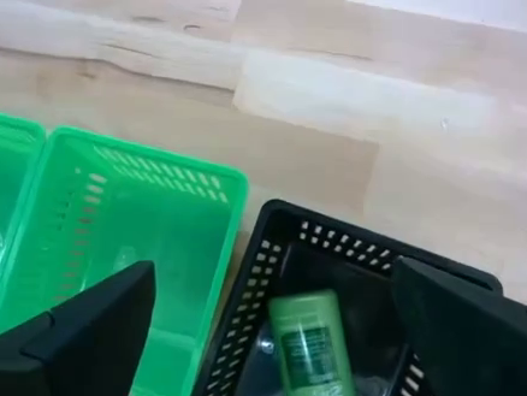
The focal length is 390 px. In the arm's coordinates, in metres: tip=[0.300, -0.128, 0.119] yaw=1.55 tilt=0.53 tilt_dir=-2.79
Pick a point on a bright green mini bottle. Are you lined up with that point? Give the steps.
Bright green mini bottle: at (311, 354)
Spot straight below the gripper: (308, 275)
Gap right in the picture ≈ 0.002 m
Gap up in the picture ≈ -0.040 m
Picture right, in the arm's axes = (cos(yaw), sin(yaw)) = (cos(1.55), sin(1.55)) = (0.021, 1.000)
Picture up, in the arm's axes = (-sin(yaw), cos(yaw)) = (-1.000, 0.021)
Move = gap right × picture right + gap up × picture up = 0.002 × (0.021, 1.000) + (-0.040) × (-1.000, 0.021) = (0.040, 0.001) m
Target = tip + move = (0.300, -0.128) + (0.040, 0.001) = (0.340, -0.127) m
Distance to move = √(0.040² + 0.001²) = 0.040 m
Lined up (within 0.02 m)? 0.040 ≥ 0.02, so no
